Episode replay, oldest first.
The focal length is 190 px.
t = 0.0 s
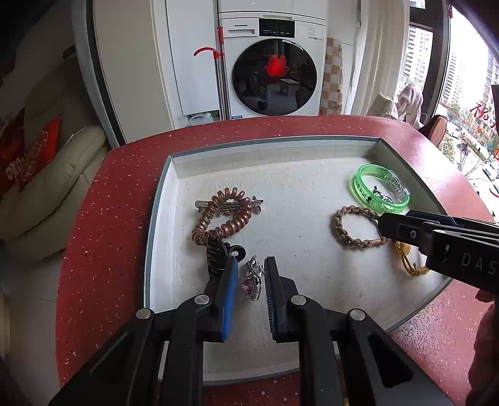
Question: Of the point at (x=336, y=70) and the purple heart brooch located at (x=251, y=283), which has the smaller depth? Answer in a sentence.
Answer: That would be the purple heart brooch located at (x=251, y=283).

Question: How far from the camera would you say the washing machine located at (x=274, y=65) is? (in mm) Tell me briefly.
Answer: Approximately 825mm.

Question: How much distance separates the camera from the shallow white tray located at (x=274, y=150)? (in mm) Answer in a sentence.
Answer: The shallow white tray located at (x=274, y=150) sits about 216mm away.

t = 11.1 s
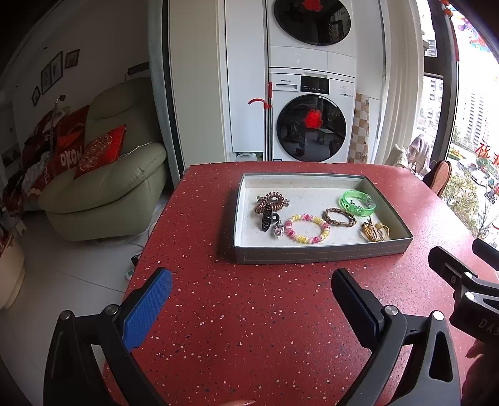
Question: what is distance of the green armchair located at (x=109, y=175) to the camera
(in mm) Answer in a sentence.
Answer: I'd estimate 746mm.

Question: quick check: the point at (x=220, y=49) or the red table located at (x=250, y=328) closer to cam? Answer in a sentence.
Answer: The red table located at (x=250, y=328) is in front.

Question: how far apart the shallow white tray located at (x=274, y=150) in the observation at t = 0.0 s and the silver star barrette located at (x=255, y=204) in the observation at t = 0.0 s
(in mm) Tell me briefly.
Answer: Around 80mm.

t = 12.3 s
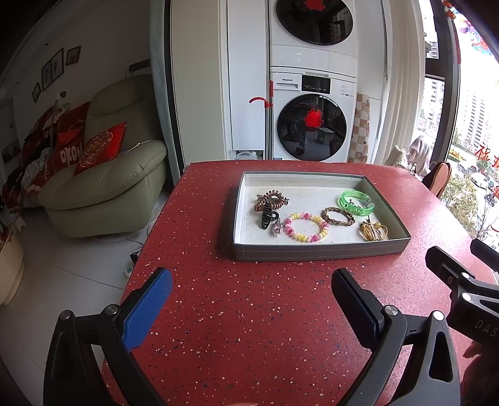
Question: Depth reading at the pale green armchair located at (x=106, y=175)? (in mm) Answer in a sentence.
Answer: I'd estimate 739mm.

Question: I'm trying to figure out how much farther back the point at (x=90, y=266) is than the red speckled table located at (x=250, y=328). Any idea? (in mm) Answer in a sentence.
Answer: The gap is 665mm.

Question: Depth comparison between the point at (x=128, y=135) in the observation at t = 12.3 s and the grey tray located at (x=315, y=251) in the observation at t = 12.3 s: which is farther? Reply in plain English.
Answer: The point at (x=128, y=135) in the observation at t = 12.3 s, I'd say.

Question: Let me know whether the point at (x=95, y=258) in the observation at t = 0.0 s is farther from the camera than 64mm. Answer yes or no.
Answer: Yes.

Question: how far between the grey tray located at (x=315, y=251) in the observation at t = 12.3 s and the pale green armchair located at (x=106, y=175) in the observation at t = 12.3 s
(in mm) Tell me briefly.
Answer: Looks like 970mm.

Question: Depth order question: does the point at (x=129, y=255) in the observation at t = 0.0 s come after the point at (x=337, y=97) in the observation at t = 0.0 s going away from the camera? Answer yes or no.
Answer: No.

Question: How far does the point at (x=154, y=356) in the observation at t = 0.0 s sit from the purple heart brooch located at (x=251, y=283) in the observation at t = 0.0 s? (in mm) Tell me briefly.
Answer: Around 85mm, point to point.

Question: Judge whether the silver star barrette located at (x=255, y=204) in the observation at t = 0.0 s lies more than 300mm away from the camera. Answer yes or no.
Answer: No.

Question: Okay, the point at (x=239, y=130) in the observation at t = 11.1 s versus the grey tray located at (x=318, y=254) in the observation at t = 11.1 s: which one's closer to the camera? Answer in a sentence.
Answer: The grey tray located at (x=318, y=254) in the observation at t = 11.1 s is closer to the camera.

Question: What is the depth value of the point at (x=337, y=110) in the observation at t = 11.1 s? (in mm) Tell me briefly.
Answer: Roughly 1073mm from the viewpoint.

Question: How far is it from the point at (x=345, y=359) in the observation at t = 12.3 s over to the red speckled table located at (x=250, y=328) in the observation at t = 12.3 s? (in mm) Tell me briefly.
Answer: About 118mm apart.

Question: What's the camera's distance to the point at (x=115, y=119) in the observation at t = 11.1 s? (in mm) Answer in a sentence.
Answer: The camera is 1071mm from the point at (x=115, y=119) in the observation at t = 11.1 s.

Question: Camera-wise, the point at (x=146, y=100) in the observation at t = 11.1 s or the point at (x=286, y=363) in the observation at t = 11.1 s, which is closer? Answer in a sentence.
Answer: Pretty sure it's the point at (x=286, y=363) in the observation at t = 11.1 s.

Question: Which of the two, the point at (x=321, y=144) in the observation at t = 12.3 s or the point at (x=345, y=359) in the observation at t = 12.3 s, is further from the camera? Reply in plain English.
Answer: The point at (x=321, y=144) in the observation at t = 12.3 s, by depth.

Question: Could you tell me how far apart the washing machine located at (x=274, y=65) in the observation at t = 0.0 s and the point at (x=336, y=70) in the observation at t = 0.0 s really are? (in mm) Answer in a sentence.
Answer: The distance is about 438mm.

